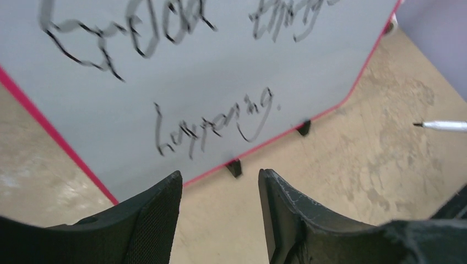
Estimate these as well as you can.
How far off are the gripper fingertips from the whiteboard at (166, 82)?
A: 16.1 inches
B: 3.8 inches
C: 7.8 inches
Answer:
B
